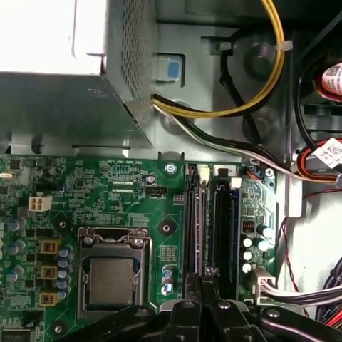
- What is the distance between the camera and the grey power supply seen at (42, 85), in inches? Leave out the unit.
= 3.0
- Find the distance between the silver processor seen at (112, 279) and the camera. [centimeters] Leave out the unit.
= 19.9
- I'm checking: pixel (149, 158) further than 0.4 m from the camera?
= No.
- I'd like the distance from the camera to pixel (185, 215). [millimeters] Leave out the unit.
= 204
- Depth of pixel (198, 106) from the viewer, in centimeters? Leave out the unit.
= 22.0
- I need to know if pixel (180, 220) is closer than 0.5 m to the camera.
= Yes.
